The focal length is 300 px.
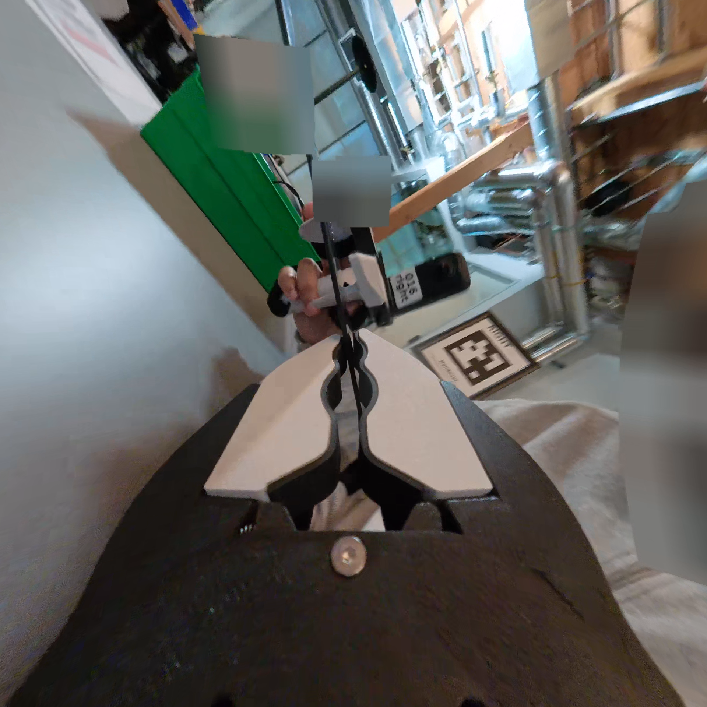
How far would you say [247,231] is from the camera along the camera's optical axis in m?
0.426

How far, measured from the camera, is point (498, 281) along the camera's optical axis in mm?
3605

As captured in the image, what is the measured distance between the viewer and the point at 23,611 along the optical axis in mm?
84

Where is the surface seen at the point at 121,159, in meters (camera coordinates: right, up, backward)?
(-0.219, 0.183, -0.280)

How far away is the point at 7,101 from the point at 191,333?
0.175 meters

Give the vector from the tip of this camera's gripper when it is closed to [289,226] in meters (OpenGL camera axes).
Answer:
(-0.090, 0.173, -0.281)

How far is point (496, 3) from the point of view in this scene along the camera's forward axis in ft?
6.453

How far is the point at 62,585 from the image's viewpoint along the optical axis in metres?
0.094

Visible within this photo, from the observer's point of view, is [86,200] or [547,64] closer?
[86,200]

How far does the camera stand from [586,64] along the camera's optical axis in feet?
8.006

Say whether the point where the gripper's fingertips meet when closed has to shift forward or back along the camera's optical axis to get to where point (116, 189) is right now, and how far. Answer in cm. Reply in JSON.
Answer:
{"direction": "forward", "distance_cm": 10.1}

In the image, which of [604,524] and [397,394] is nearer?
[397,394]

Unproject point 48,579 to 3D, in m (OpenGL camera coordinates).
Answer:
(-0.095, -0.070, -0.092)

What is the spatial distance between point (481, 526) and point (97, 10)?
3494mm

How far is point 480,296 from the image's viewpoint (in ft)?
11.681

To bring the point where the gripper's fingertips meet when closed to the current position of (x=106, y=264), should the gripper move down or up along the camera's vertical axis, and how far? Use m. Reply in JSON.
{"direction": "up", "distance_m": 0.047}

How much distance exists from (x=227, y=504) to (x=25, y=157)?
0.250 m

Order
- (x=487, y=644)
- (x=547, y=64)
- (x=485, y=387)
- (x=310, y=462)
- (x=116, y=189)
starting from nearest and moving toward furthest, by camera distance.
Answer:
(x=487, y=644) < (x=310, y=462) < (x=116, y=189) < (x=485, y=387) < (x=547, y=64)

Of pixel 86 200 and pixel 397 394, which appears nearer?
pixel 397 394

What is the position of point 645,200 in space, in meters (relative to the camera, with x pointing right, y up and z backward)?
(2.551, 1.332, -2.589)

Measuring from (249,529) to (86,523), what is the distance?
0.095 m

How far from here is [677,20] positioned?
189.8 cm

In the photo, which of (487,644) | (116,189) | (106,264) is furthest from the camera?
(116,189)

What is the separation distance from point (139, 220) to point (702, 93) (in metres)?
3.408

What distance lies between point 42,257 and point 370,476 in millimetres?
196

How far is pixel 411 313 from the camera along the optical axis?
4.124 m

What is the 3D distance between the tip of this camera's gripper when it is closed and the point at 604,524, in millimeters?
319
